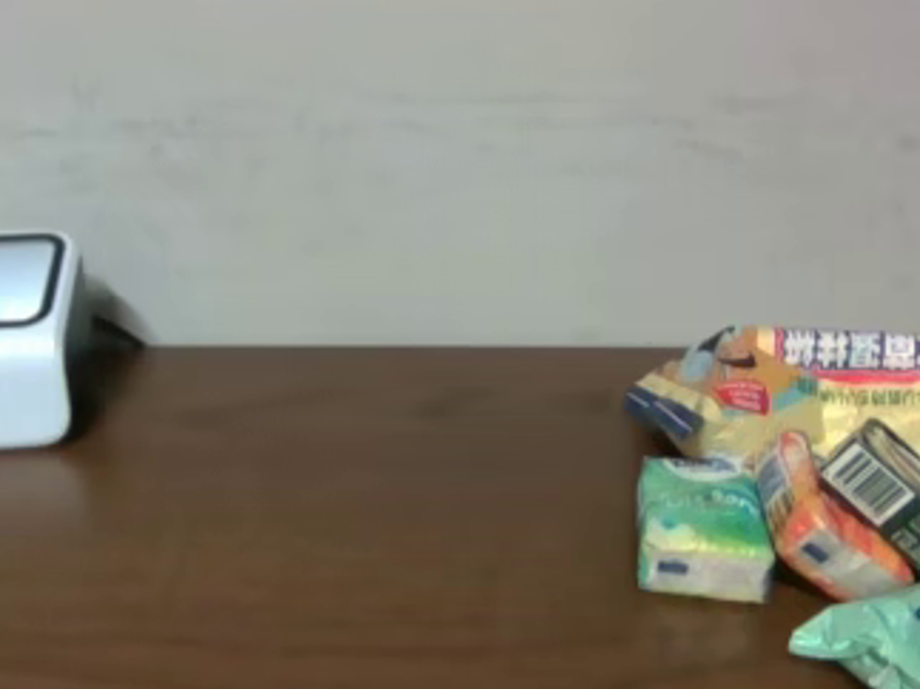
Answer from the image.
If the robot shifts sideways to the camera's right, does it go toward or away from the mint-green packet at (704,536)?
toward
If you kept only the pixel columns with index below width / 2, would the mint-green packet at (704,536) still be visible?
no
